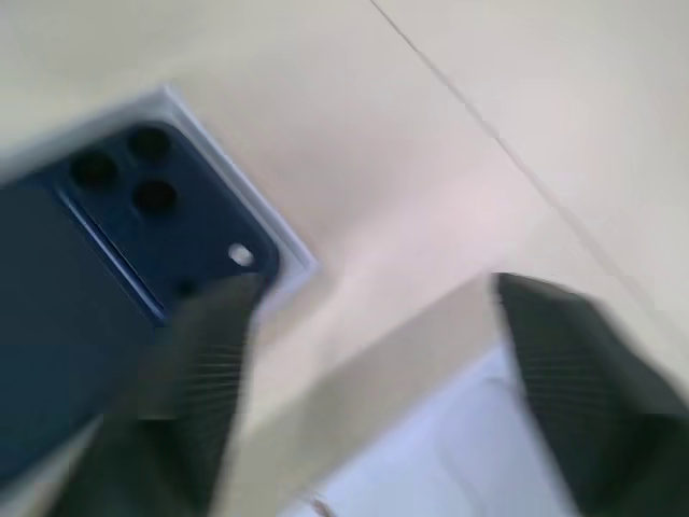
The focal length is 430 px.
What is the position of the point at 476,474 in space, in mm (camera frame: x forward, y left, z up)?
(141, -46, -73)

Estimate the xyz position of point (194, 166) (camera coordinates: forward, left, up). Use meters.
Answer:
(0.160, 0.055, 0.035)

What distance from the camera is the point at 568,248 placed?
19.3cm

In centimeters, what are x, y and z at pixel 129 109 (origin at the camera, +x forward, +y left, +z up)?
(16.0, 8.0, 5.7)

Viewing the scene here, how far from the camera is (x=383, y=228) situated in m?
0.172

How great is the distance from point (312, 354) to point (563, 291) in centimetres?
8.8

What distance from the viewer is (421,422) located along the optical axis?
0.475 ft

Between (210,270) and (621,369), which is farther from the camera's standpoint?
(210,270)

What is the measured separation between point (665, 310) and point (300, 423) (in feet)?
0.580

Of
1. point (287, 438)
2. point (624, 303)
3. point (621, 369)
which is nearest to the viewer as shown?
point (621, 369)

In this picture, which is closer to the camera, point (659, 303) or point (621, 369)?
point (621, 369)

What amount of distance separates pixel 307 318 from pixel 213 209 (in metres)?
0.053

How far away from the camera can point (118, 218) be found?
14.6cm

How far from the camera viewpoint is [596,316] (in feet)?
0.245

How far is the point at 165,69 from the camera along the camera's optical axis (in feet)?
0.559

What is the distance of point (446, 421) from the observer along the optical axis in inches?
5.75

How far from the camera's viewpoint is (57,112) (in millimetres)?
153

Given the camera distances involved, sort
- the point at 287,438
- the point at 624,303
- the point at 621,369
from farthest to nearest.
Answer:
the point at 624,303, the point at 287,438, the point at 621,369

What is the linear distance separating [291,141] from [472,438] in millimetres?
131

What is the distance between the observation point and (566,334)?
0.074 m

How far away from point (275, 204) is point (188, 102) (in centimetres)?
5.4

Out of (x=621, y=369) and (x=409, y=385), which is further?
(x=409, y=385)
